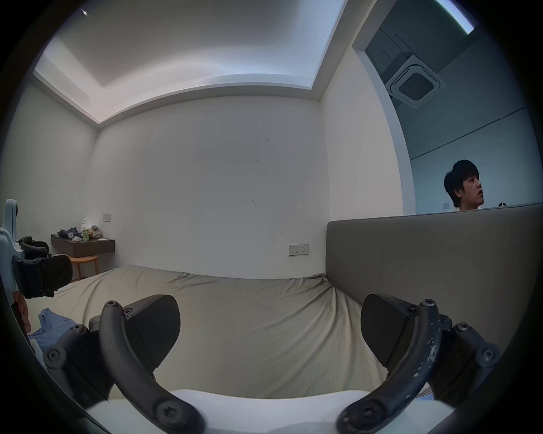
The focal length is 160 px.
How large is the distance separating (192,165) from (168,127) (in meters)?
0.63

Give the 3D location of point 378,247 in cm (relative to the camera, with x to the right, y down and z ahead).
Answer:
(51.4, 14.6, 65.4)

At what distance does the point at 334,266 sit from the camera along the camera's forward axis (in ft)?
3.76

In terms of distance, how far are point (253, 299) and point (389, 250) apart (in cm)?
81.2

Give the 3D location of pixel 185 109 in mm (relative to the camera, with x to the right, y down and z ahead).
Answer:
(-972, -1214, 1370)

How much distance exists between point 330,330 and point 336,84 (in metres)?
1.81

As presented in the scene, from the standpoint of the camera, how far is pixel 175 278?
111.7 centimetres

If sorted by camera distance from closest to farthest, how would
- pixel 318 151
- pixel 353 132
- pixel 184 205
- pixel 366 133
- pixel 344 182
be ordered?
pixel 366 133 → pixel 353 132 → pixel 344 182 → pixel 184 205 → pixel 318 151

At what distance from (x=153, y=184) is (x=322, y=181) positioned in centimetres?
166.8

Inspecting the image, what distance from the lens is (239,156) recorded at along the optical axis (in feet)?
4.54

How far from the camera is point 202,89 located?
124.8 centimetres

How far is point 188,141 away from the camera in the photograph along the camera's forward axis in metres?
1.36

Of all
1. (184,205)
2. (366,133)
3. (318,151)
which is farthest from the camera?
(318,151)

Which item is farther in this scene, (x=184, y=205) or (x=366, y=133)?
(x=184, y=205)

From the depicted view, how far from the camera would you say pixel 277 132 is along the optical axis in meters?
1.42

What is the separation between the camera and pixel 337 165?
4.065ft

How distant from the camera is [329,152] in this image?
4.523 feet

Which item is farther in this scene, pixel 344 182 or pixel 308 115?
pixel 308 115

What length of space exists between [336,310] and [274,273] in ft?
2.28

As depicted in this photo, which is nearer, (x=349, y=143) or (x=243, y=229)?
(x=349, y=143)

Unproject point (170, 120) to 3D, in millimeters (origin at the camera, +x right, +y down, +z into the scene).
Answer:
(-1133, -1089, 1352)

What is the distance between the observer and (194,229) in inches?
51.96

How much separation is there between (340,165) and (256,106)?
3.461ft
